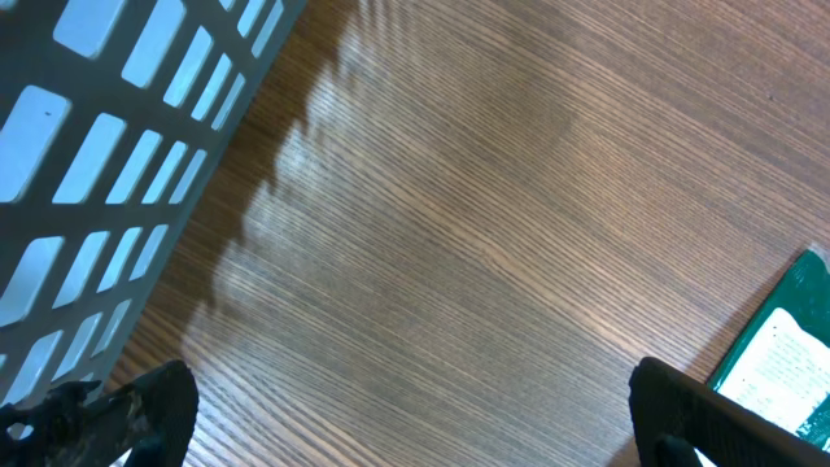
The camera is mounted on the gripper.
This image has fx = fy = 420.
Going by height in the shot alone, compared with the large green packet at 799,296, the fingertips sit lower.
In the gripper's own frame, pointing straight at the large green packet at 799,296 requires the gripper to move down.
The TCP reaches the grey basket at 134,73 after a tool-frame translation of 0.088 m to the left, 0.060 m up and 0.069 m forward.
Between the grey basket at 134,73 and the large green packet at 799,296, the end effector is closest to the grey basket.
